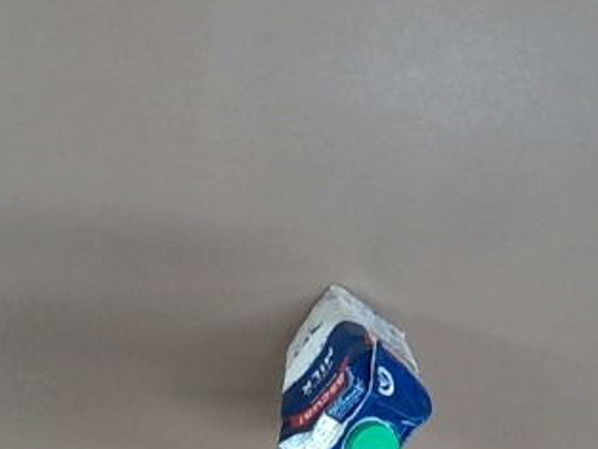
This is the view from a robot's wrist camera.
How far back from the lens is the surface at column 516, row 60? I need it in inches. -> 23.3 inches
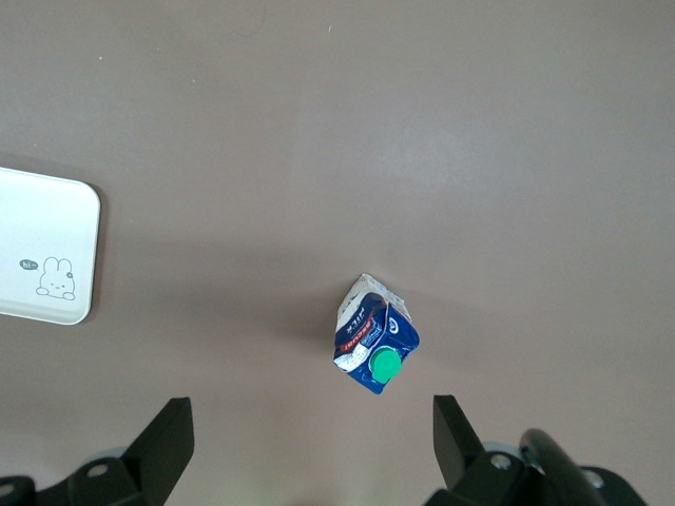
How far back from the lens is the surface at column 657, row 353? I need it in inches. -> 24.1 inches
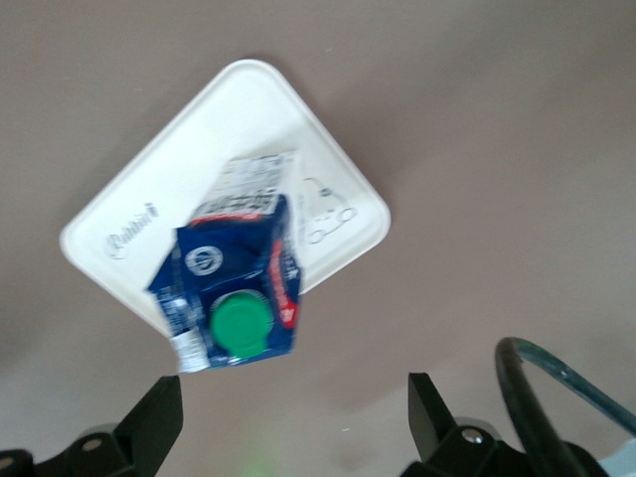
How far back from the lens is the surface at column 170, row 123? I need it in inches. -> 13.9 inches
